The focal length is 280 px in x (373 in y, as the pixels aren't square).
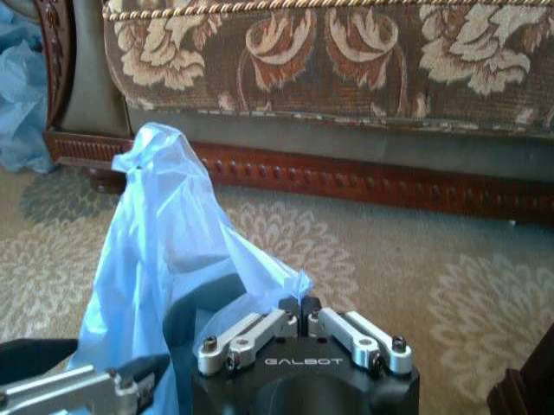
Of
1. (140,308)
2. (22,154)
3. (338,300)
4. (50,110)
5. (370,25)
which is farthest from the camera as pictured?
(22,154)

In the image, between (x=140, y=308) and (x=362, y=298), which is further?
(x=362, y=298)

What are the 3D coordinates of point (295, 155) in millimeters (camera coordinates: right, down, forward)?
(41, -111, 725)

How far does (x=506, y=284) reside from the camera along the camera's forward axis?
2.200 ft

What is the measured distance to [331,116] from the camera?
576mm

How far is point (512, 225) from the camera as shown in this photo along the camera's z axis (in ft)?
2.657

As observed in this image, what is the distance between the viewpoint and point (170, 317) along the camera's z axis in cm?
21.2

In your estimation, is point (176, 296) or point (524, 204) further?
point (524, 204)

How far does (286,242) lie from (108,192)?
581 mm

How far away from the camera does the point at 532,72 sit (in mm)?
498

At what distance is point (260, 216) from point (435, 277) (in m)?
0.472

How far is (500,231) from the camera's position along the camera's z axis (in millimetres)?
794

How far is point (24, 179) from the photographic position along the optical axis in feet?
3.065

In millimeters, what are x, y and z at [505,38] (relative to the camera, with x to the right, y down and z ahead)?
(393, -228, 490)

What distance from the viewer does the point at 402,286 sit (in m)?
0.663

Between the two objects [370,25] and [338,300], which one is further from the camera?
[338,300]

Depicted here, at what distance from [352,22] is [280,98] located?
0.169 meters

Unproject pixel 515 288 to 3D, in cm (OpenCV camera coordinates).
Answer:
(55.7, 13.4, 66.3)

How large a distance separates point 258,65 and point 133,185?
409 millimetres

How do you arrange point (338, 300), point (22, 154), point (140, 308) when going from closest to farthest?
point (140, 308) → point (338, 300) → point (22, 154)

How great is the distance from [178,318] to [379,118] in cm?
48.6

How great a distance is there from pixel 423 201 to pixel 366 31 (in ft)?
1.197

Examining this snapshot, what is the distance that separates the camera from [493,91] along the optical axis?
51.4cm
